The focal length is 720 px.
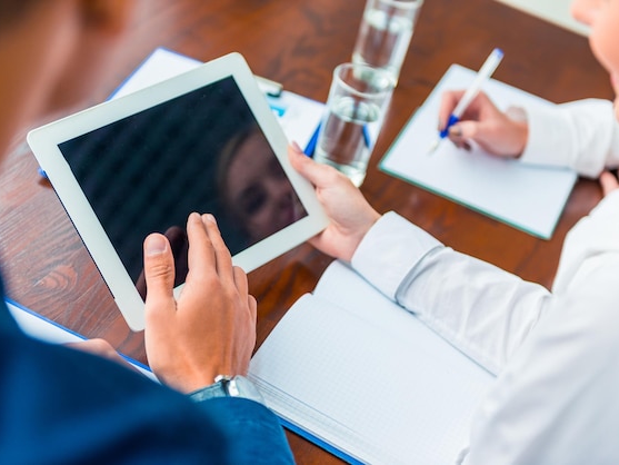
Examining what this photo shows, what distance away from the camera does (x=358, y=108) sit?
1.04m

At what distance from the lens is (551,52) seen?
1.43 m

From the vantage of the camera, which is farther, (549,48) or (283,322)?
(549,48)

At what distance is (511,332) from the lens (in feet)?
3.08

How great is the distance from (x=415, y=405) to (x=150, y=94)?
0.48 meters

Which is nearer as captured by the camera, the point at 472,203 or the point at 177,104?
the point at 177,104

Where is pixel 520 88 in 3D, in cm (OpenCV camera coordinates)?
(39, -27, 134)

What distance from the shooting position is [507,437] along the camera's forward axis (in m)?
0.74

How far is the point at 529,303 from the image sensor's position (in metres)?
0.95

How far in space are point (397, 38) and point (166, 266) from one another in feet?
2.18

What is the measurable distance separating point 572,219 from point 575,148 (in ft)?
0.45

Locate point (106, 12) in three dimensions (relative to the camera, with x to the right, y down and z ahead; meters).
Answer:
(-0.13, -0.14, 0.46)

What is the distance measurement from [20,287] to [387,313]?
445 mm

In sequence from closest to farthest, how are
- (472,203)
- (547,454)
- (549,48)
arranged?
(547,454)
(472,203)
(549,48)

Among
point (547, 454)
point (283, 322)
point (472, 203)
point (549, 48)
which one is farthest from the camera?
point (549, 48)

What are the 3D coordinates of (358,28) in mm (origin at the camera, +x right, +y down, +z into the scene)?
(90, -376, 1329)

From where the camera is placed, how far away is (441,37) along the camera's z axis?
1.38 m

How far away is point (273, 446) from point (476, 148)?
71 cm

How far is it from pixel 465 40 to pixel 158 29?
0.58 m

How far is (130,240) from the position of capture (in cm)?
80

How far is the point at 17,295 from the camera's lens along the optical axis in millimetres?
818

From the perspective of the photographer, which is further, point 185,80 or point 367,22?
point 367,22

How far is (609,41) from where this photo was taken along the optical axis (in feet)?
2.65
